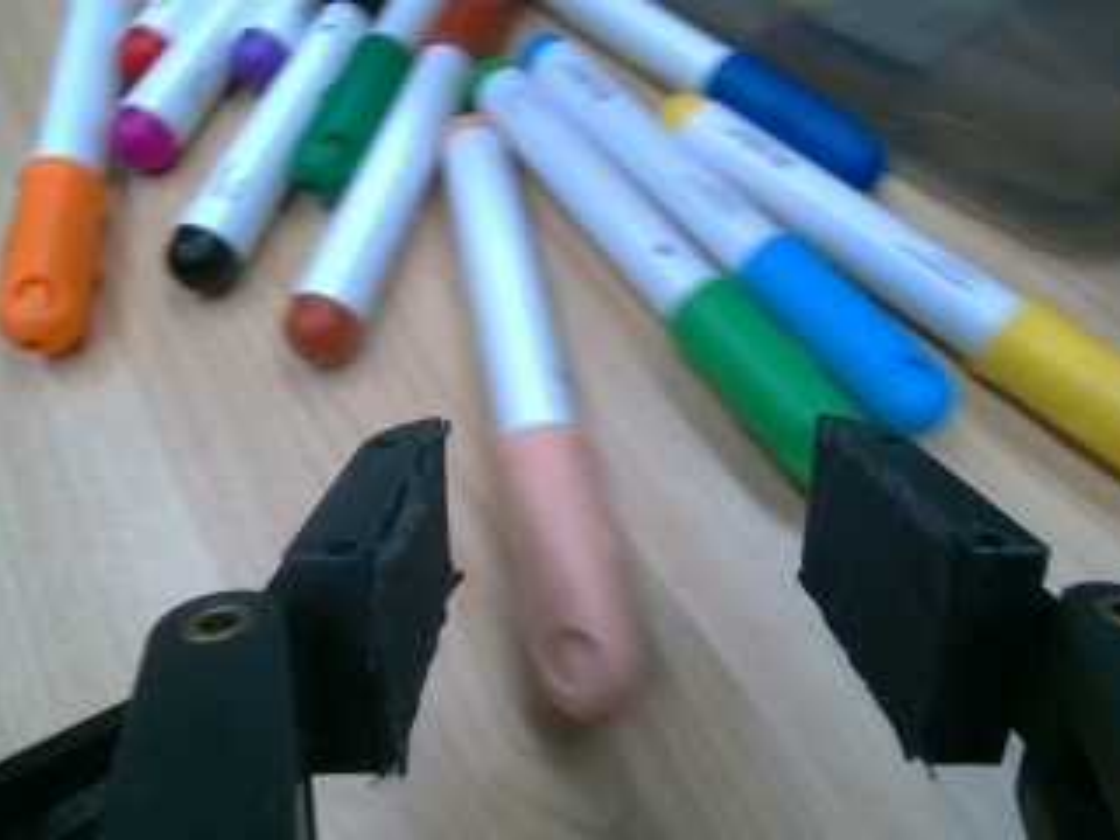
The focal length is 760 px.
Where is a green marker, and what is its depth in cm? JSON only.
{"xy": [358, 96], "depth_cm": 17.9}
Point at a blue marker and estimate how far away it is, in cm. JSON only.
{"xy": [838, 323], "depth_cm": 14.2}
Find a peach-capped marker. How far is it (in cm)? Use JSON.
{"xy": [575, 579], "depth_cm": 12.5}
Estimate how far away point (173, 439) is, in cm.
15.1
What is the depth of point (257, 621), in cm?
6.4
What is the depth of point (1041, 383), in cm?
14.0
